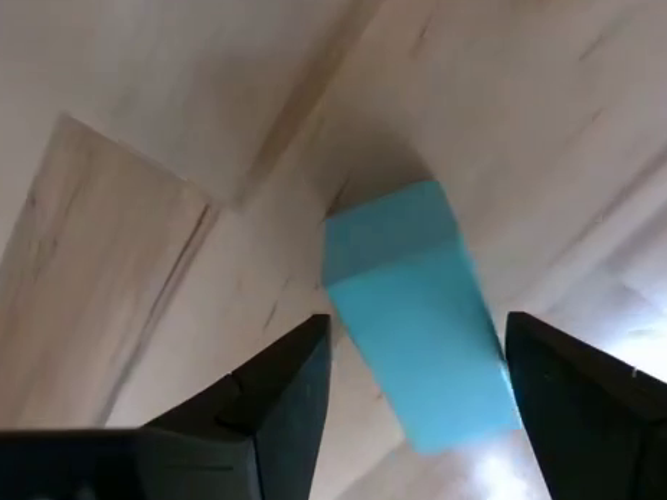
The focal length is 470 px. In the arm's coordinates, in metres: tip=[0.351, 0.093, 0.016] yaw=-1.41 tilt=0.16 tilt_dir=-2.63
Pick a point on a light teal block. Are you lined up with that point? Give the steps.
Light teal block: at (412, 335)
Going straight down, the gripper lands at: (426, 331)
Gap right in the image: about -0.003 m
Gap up in the image: about 0.004 m
Image right, in the arm's axes = (cos(yaw), sin(yaw)) = (cos(-1.41), sin(-1.41)) = (0.160, -0.987)
Image up, in the arm's axes = (-sin(yaw), cos(yaw)) = (0.987, 0.160)
Move = gap right * image right + gap up * image up = -0.003 * (0.160, -0.987) + 0.004 * (0.987, 0.160) = (0.003, 0.004) m
New position = tip + move = (0.351, 0.093) + (0.003, 0.004) = (0.354, 0.097) m
Distance to move = sqrt(0.003^2 + 0.004^2) = 0.005 m
Lined up (within 0.02 m)? 0.005 < 0.02, so yes
